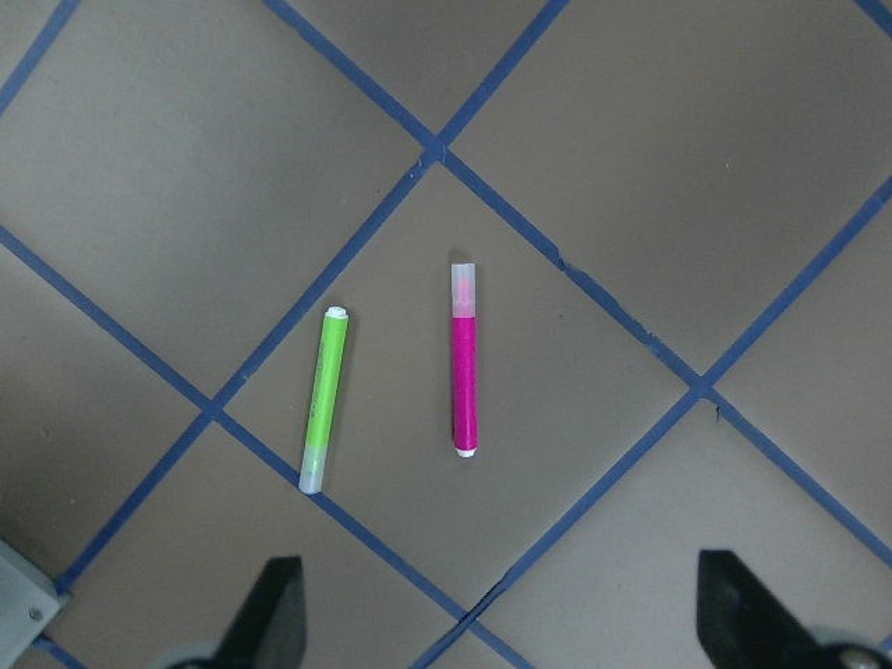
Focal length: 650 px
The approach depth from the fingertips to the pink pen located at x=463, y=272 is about 267 mm.
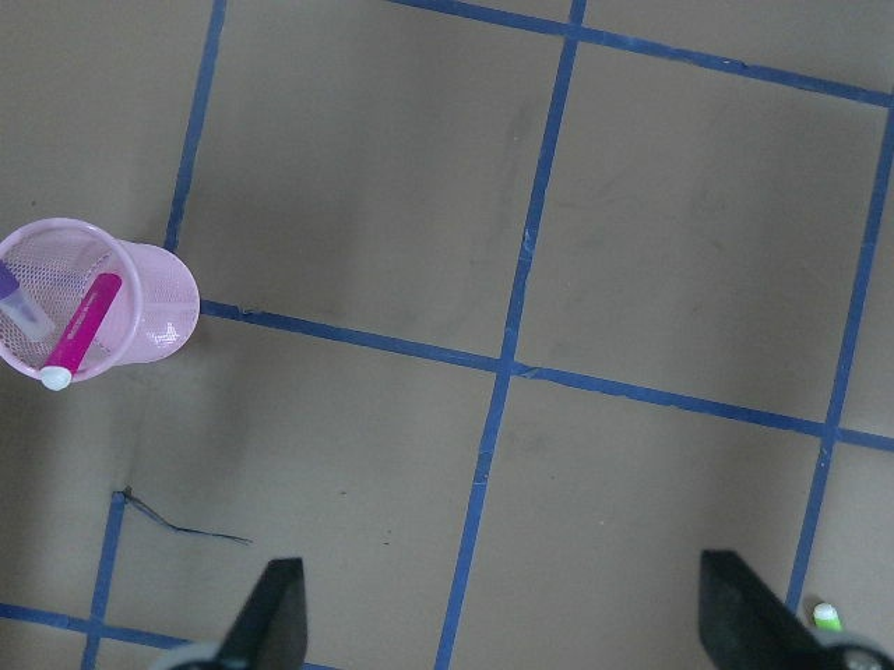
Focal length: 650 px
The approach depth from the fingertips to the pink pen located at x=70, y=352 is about 190 mm.
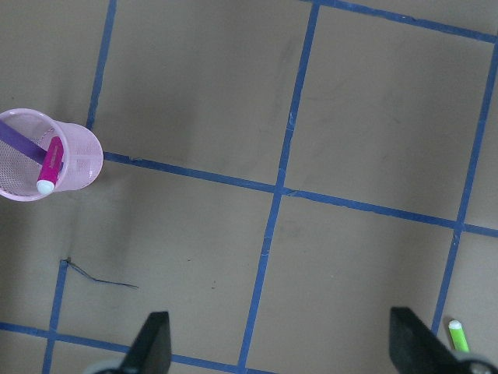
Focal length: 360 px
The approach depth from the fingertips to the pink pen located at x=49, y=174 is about 181 mm.
